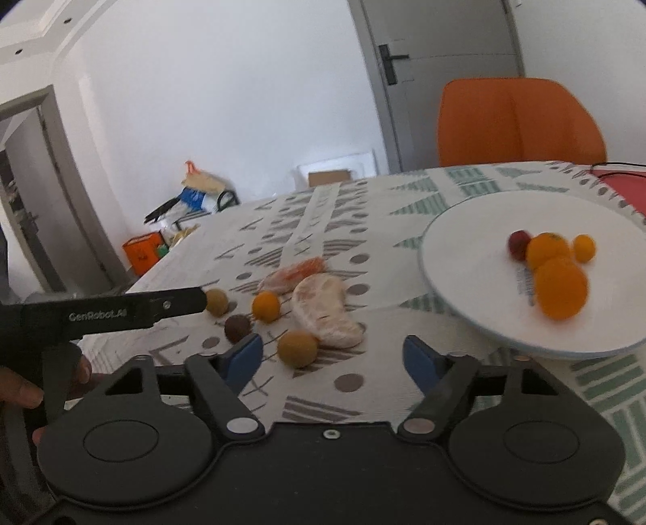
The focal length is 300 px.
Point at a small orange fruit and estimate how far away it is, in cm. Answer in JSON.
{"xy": [559, 281], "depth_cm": 14.7}
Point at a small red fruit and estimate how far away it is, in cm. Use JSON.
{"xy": [519, 239], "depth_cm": 21.0}
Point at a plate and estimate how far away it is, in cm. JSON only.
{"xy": [467, 267], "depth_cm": 21.9}
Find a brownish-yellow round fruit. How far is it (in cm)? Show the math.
Location: (297, 349)
Edge pixels: (297, 330), (297, 368)
Span in pixels = 368 - 330 = 38 px
Physical span ~ 2.5 cm
Distance from the camera = focal length * physical span / span in pixels = 300 * 2.5 / 38 = 19.7 cm
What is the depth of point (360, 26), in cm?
120.1
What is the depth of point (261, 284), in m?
0.274
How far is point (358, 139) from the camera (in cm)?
157.6
